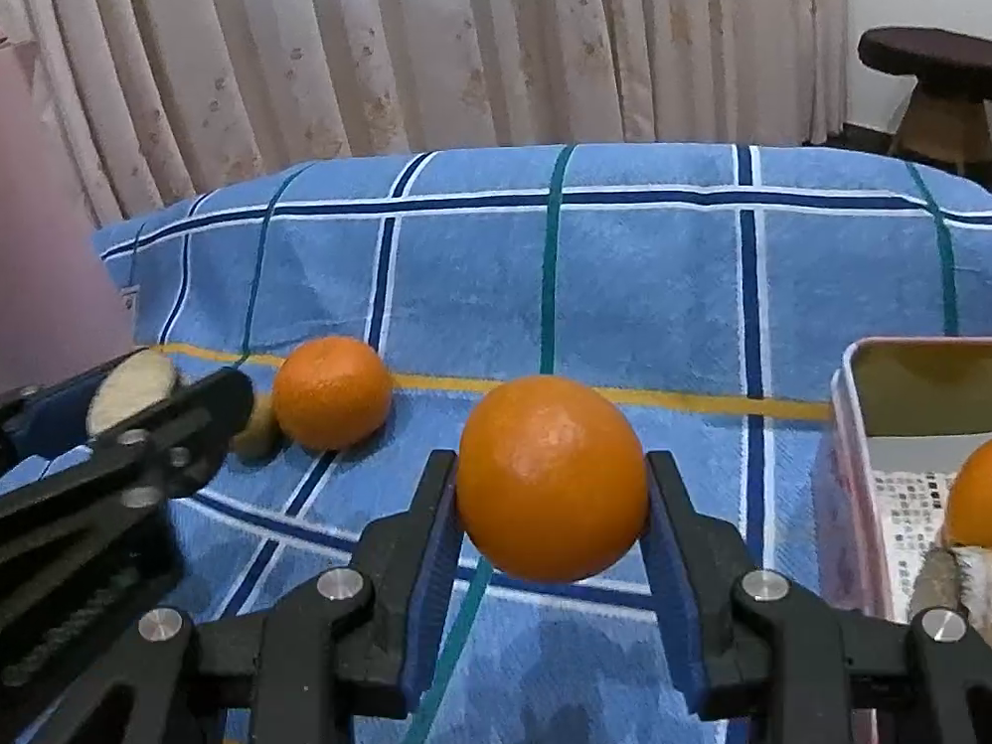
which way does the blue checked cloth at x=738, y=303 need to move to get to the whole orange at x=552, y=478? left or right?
left
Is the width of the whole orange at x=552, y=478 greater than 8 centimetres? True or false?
false
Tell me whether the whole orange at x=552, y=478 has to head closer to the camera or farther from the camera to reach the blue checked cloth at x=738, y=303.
farther
